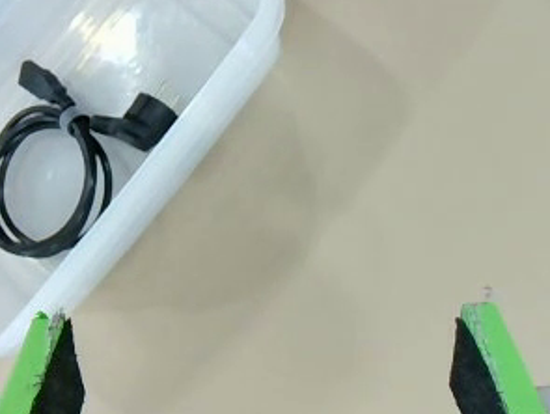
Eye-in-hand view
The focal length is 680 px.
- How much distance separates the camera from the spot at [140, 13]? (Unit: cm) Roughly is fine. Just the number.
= 53
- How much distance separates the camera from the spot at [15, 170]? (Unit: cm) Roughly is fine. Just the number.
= 53
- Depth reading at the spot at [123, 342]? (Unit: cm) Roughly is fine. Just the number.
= 52
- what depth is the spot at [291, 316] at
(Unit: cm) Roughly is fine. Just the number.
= 50
